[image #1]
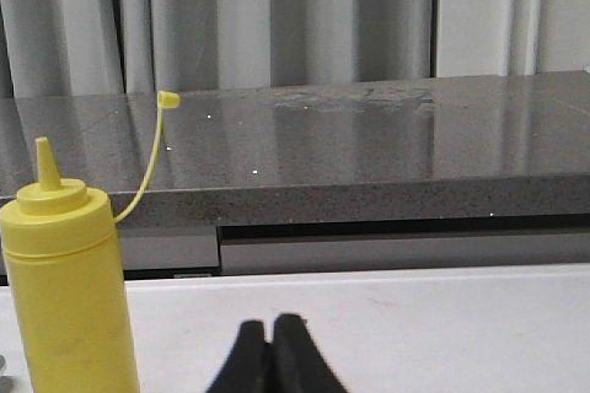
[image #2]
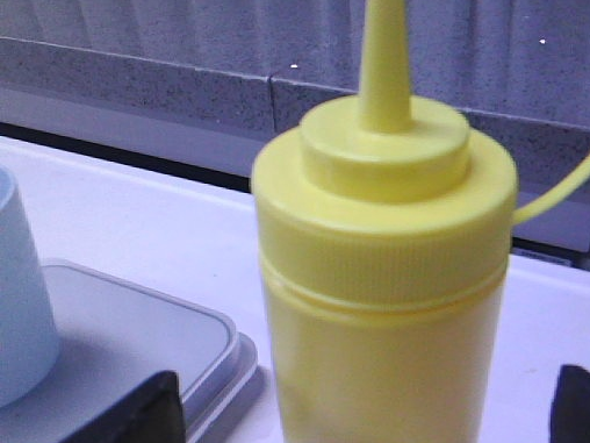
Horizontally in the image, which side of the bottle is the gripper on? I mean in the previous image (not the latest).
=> right
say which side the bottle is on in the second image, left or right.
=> right
